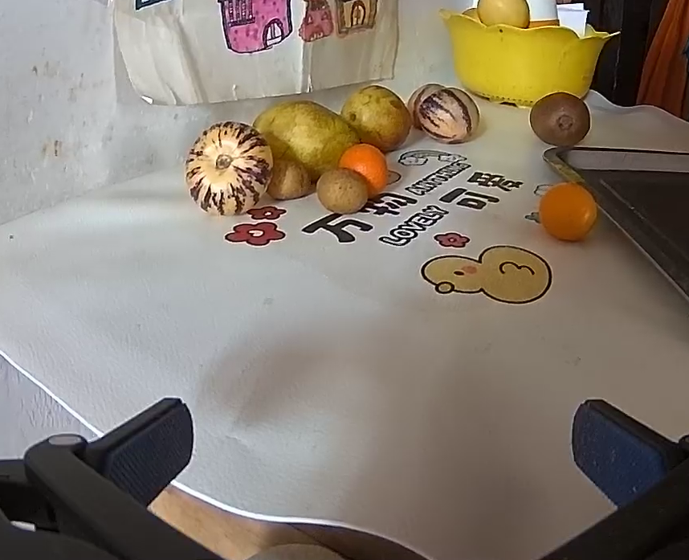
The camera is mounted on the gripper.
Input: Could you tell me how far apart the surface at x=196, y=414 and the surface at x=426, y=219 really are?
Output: 19.7 centimeters
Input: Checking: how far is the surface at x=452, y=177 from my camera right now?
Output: 41.5 centimeters
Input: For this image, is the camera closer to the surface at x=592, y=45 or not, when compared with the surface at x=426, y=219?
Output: Nope
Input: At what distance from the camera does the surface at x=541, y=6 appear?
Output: 59.2 centimeters
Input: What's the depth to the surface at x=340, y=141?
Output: 37.1 centimeters
